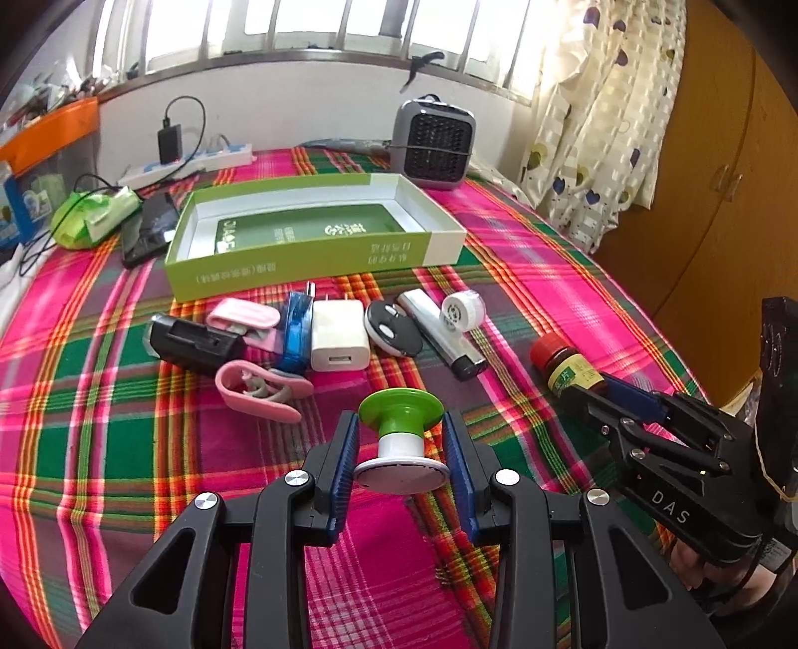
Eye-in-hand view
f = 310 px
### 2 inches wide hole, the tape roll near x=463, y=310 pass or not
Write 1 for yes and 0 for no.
1

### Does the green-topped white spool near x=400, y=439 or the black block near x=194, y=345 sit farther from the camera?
The black block.

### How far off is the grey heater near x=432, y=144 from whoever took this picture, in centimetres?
Roughly 35.8 centimetres from the viewpoint.

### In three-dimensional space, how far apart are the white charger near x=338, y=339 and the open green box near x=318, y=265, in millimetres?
Looks like 80 millimetres.

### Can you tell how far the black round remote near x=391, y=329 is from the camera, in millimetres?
Depth: 177 millimetres.

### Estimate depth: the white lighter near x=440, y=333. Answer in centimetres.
That's 19.6 centimetres.

